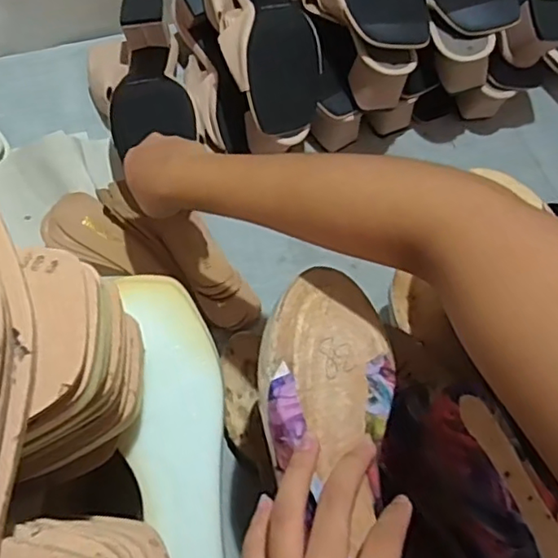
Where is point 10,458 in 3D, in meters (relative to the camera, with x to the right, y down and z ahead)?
(-0.095, 0.062, 0.212)

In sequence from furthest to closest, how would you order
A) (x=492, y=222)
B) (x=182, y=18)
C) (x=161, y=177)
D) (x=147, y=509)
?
(x=182, y=18) → (x=161, y=177) → (x=147, y=509) → (x=492, y=222)

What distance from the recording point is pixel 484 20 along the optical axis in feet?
1.84

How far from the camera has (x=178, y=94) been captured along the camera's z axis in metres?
0.57

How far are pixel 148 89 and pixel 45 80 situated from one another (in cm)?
19.2

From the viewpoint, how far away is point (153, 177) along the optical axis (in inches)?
16.95

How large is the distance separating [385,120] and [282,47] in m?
0.18

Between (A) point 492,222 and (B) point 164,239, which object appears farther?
(B) point 164,239

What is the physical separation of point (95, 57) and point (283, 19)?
252mm

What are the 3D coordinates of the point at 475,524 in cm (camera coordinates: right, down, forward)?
(11.0, 13.6, 36.0)

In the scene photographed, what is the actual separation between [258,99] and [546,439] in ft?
1.44

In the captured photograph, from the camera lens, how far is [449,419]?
0.35 metres

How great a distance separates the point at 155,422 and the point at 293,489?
11.2 centimetres

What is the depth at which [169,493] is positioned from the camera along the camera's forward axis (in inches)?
14.74

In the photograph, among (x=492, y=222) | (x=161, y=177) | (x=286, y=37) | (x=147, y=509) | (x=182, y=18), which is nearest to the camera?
(x=492, y=222)

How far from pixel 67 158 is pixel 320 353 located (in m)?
0.36

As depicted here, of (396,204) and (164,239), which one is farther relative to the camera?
(164,239)

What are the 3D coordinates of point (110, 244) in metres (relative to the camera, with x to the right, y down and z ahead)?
(-0.166, -0.034, 0.566)

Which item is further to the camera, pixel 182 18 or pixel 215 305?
pixel 182 18

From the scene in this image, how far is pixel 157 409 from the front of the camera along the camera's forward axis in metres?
0.39

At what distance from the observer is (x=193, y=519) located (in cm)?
37.3

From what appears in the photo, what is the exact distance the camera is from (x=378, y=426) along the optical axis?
0.35 m

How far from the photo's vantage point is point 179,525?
37.0 centimetres
